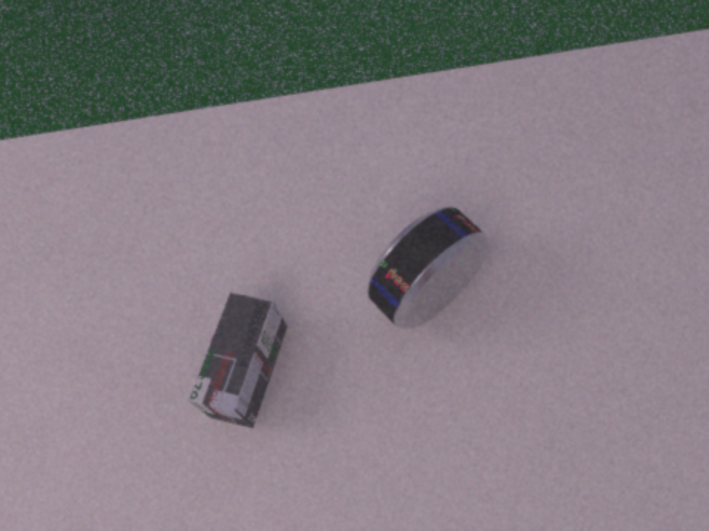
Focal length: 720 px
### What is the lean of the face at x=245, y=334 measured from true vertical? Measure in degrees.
approx. 90 degrees

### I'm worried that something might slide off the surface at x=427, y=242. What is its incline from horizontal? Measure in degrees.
approx. 2 degrees

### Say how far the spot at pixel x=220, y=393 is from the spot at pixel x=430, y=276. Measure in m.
approx. 0.147 m

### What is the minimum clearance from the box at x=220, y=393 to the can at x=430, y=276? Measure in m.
approx. 0.060 m

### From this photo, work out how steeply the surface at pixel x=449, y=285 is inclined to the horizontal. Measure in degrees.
approx. 90 degrees

